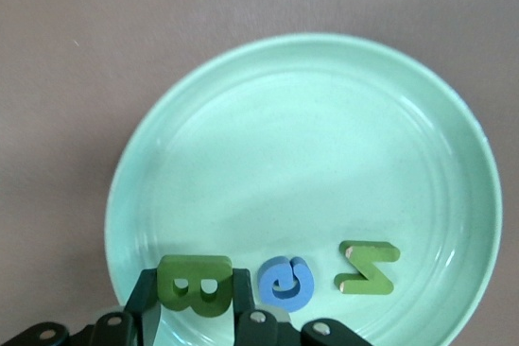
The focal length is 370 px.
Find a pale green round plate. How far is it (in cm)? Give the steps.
Position in the image: (302, 144)
Opposite edges: (128, 143), (500, 232)
Size in the image = √((500 - 128)² + (232 - 143)²) = 382 px
True size ≈ 18.9 cm
Depth = focal length · true size / size in the image = 370 · 18.9 / 382 = 18.3 cm
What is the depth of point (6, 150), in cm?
19.3
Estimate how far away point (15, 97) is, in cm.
18.9
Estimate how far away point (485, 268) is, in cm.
18.7
